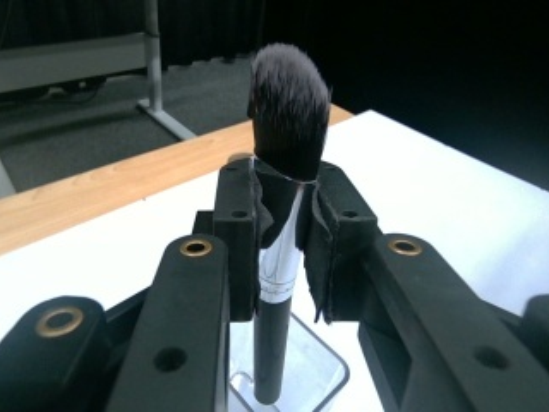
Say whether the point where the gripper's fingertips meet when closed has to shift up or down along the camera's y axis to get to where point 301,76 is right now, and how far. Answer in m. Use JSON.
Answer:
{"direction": "up", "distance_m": 0.026}

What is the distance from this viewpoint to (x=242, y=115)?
1.984 m

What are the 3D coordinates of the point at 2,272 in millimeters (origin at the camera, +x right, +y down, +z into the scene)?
(-207, 50, 269)

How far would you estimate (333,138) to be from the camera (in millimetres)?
514

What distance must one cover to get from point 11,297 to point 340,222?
10.75 inches

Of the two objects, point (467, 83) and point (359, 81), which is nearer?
point (467, 83)

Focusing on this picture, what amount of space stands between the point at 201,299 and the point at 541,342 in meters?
0.053

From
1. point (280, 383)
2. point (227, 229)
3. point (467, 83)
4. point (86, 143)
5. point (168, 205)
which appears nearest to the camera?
point (227, 229)

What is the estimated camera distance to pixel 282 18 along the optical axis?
1.330 metres

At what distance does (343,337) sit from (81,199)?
0.285 meters

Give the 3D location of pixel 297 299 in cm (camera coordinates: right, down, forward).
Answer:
(1.8, 7.3, 29.3)

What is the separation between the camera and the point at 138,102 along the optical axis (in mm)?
1874

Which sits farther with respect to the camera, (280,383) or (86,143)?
(86,143)

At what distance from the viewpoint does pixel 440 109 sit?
3.195 ft

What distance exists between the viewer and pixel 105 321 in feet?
0.200

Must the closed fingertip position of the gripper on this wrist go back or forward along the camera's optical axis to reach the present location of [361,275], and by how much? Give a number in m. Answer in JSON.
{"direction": "back", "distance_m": 0.021}

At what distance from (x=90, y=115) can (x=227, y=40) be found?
44.13 inches

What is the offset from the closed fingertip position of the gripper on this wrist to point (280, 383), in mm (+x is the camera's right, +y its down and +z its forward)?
(4, 78, 46)

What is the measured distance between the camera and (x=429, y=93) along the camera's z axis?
39.00 inches

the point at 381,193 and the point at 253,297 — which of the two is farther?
the point at 381,193

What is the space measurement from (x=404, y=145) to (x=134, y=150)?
1.336m

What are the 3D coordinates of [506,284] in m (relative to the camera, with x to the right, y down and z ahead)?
(0.206, 0.069, 0.342)

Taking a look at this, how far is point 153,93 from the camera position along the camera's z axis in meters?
1.747

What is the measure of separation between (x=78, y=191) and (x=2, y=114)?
174.0 centimetres

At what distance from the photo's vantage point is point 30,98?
1794 mm

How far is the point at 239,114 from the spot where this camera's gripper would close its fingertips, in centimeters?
195.9

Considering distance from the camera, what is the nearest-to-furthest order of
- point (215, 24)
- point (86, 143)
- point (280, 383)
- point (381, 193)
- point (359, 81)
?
1. point (280, 383)
2. point (381, 193)
3. point (359, 81)
4. point (86, 143)
5. point (215, 24)
